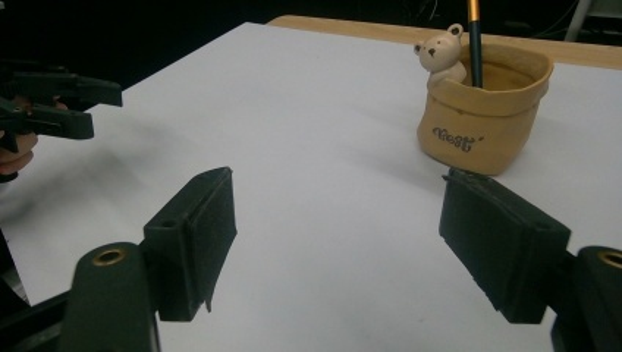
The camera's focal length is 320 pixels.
Input: Is the pot at [478, 110] farther from the camera than pixel [280, 213]? Return JSON.
Output: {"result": false}
Input: Calculate the distance from the pot at [478, 110] to pixel [203, 57]. Use centimeters. Round it. Return JSON.
Output: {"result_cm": 48}
Input: How far into the scene is pixel [310, 338], counting from the camera? Use centimeters. Round it. Return JSON.
Output: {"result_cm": 19}
